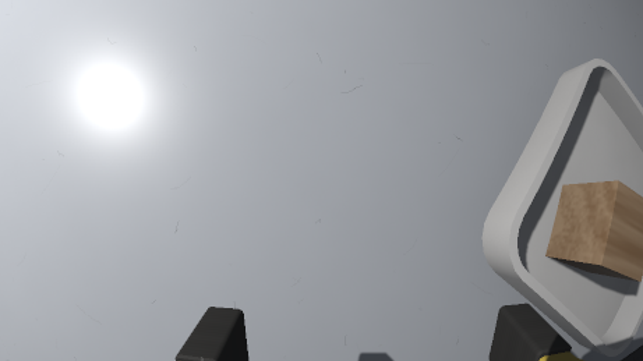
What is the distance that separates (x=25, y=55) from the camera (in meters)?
0.142

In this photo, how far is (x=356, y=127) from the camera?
0.161 meters

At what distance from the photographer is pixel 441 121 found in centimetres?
16.7

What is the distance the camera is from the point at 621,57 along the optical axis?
0.630ft

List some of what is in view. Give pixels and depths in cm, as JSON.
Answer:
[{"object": "tray", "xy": [585, 155], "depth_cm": 17.6}, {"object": "block", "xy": [603, 229], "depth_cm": 13.3}]

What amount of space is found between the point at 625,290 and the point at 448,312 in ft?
0.471

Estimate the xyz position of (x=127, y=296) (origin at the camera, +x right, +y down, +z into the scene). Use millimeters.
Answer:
(-88, 52, 143)

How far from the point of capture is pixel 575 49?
18.4 cm

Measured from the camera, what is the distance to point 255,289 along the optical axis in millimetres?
151

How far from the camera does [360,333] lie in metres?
0.156

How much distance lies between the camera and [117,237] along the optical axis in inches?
5.69

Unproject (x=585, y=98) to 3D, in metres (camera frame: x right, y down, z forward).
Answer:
(0.161, -0.052, 0.179)

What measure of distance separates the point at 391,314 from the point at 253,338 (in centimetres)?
6.4

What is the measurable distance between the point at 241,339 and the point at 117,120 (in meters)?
0.119

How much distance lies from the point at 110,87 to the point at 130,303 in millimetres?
99
